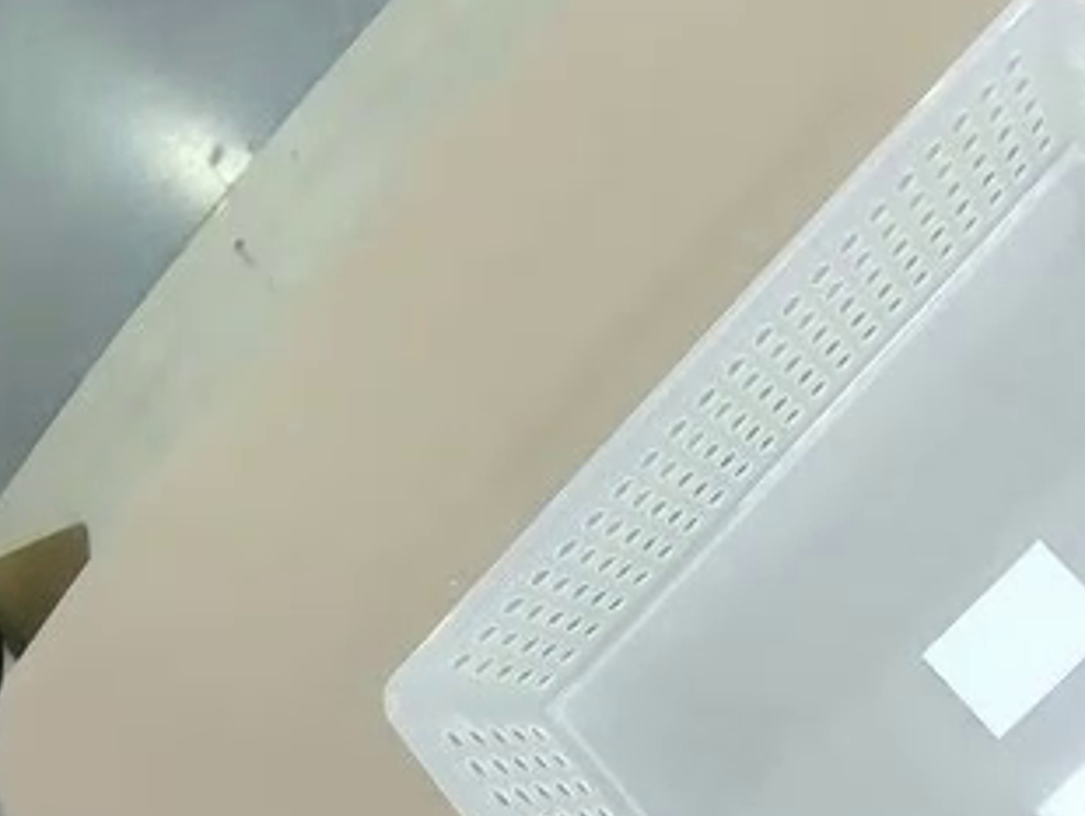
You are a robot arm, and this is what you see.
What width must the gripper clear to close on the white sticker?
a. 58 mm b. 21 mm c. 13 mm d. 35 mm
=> d
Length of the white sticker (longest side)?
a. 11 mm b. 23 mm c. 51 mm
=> c
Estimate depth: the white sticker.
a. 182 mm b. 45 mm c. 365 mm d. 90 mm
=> c
